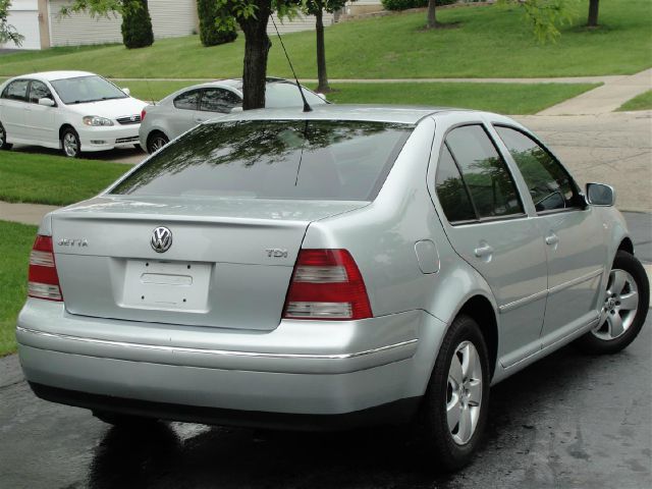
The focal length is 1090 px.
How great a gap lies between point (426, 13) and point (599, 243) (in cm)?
3848

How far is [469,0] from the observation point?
45.2 m

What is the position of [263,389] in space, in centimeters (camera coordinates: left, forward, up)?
(24, 417, -55)

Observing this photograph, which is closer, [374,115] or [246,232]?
[246,232]

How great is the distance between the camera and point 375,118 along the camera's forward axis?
5375 millimetres

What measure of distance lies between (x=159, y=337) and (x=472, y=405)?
4.98 feet

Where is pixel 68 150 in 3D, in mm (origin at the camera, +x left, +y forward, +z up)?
(4816, 20484, 1764)

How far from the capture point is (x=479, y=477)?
4.79 meters

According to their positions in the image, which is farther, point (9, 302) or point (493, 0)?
point (493, 0)

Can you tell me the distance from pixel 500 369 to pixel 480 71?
1032 inches

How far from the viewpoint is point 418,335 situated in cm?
448

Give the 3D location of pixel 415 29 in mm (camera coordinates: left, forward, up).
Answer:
(-3208, 39375, 7754)

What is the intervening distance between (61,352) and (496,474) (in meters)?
1.95

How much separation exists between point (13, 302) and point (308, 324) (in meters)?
4.65

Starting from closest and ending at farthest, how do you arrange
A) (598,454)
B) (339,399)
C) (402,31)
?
(339,399) → (598,454) → (402,31)

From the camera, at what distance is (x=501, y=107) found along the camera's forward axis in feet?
78.1

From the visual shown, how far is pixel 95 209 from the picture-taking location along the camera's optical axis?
186 inches

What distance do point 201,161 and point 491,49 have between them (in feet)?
98.3

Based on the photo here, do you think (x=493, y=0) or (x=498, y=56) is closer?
(x=498, y=56)

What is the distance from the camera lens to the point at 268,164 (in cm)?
506

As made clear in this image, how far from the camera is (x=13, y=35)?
68.7ft

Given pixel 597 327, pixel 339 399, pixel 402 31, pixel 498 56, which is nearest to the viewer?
pixel 339 399

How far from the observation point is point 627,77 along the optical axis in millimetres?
27016
